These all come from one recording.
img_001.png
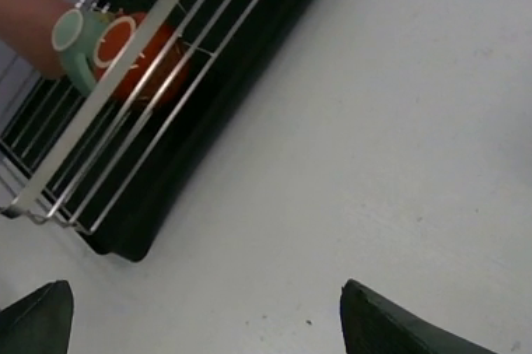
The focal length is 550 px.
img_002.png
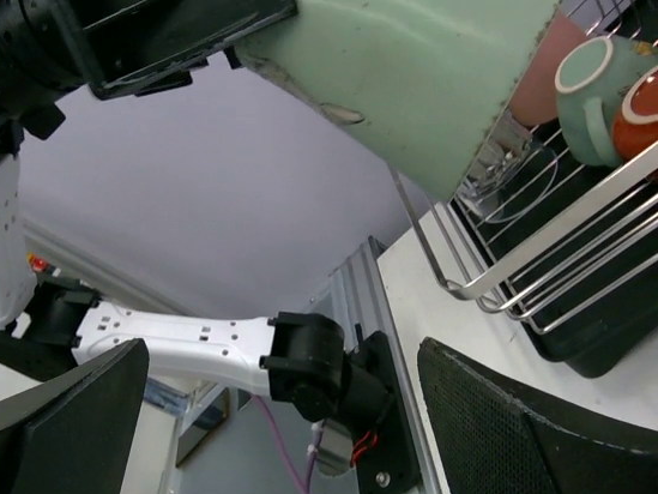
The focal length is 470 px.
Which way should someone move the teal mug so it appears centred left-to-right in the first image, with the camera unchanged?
Right.
